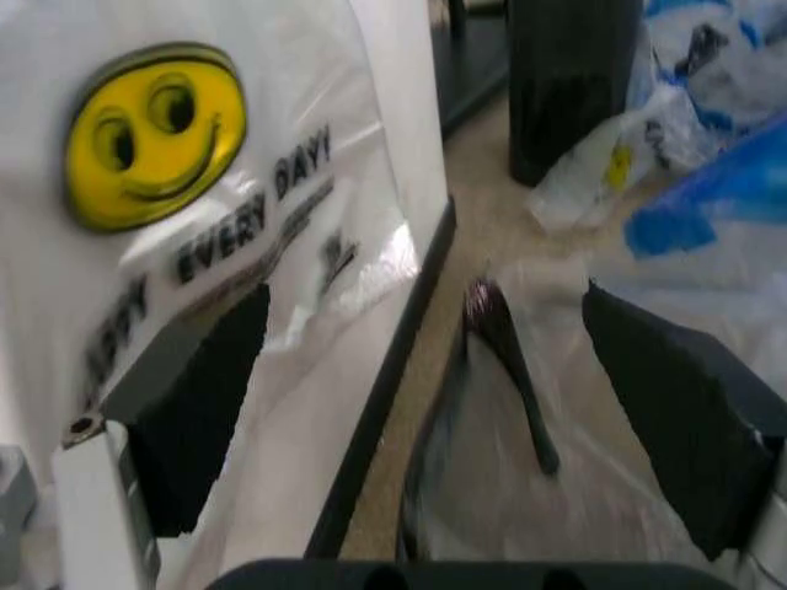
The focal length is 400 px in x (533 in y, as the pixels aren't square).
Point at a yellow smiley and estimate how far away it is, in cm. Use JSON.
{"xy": [156, 132], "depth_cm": 21.9}
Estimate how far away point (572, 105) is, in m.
0.725
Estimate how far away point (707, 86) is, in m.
0.659
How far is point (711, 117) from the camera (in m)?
0.660
